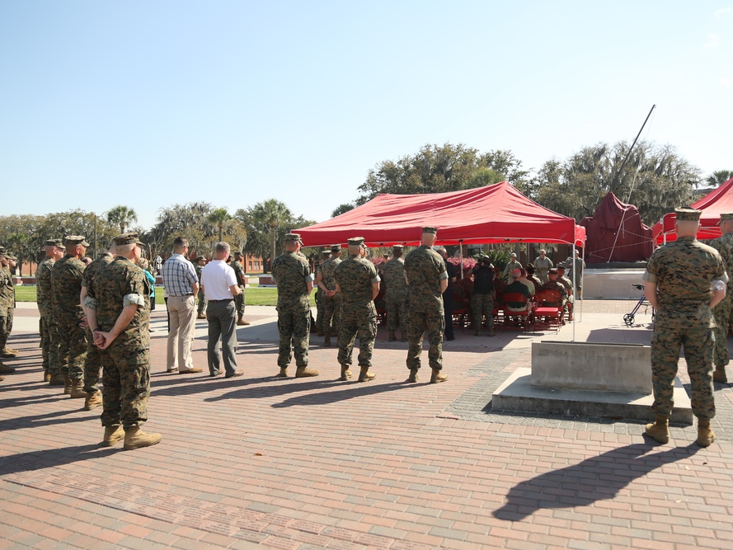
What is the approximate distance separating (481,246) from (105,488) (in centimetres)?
4188

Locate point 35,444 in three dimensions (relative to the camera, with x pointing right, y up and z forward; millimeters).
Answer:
(-3117, -1603, 5306)

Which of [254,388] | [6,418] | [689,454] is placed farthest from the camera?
[254,388]

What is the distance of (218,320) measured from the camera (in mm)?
8120

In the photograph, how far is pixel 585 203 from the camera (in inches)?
1755

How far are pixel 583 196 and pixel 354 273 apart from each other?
42.0 metres

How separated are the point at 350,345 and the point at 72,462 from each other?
3750 millimetres

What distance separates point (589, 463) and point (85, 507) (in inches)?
148

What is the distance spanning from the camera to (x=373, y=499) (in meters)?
3.89

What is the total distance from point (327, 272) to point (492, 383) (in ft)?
12.0

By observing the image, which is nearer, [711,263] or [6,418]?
[711,263]

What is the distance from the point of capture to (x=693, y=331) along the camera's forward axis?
471 centimetres

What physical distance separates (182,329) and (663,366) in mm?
6493

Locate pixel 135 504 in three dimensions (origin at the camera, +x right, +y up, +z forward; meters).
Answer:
(-1.62, -1.61, 3.94)

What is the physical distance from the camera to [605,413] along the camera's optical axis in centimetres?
557

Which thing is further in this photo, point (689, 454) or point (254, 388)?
point (254, 388)

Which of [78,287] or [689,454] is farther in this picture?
[78,287]

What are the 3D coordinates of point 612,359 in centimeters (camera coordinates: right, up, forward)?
(266, -92, 596)

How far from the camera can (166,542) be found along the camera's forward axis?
339cm

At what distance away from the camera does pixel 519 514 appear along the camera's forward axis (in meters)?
3.59

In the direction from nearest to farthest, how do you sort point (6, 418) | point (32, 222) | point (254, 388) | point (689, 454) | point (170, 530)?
1. point (170, 530)
2. point (689, 454)
3. point (6, 418)
4. point (254, 388)
5. point (32, 222)

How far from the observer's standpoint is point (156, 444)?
17.1 feet

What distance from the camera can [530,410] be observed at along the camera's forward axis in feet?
19.2
